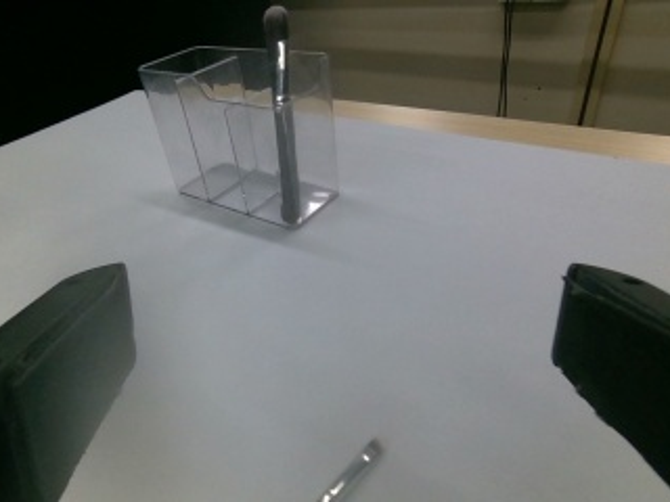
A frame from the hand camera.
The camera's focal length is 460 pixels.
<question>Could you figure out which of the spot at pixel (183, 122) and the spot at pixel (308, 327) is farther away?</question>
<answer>The farther one is the spot at pixel (183, 122).</answer>
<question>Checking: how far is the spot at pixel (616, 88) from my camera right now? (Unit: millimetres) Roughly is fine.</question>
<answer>Its depth is about 1290 mm.</answer>
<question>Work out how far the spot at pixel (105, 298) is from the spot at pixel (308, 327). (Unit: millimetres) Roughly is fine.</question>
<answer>Approximately 164 mm.</answer>
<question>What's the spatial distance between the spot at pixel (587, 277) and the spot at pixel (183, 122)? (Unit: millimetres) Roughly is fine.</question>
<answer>Best guess: 286 mm.</answer>
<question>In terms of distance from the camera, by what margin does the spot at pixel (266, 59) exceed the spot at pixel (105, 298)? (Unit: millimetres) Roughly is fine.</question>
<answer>by 240 mm</answer>
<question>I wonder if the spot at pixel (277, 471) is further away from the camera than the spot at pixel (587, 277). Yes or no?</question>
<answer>Yes</answer>
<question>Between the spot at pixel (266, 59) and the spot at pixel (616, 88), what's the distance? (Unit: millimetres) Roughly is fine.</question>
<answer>Looks like 1306 mm.</answer>
